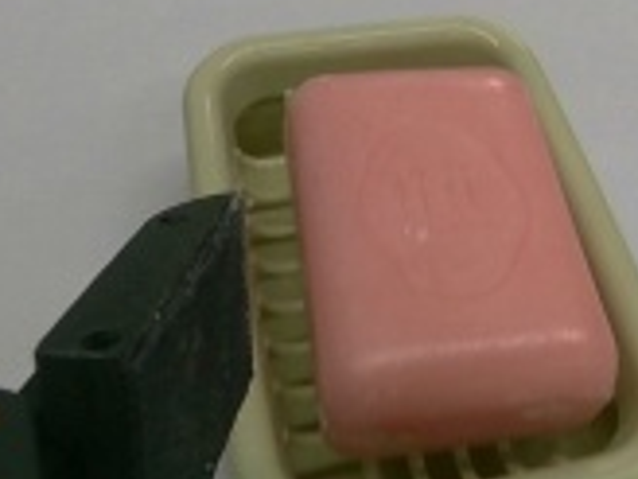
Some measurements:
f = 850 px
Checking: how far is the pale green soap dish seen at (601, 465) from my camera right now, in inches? The camera is 5.6 inches from the pale green soap dish seen at (601, 465).
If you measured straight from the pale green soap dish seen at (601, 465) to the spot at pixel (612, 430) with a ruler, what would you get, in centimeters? 1.6 centimeters
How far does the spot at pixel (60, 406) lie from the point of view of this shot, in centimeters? About 7.3 centimeters.
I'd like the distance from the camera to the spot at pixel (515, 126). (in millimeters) The spot at pixel (515, 126) sits about 171 millimeters away.
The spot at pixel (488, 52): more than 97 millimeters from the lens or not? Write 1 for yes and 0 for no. 1
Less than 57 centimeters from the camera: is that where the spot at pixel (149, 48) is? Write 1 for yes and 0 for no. 1
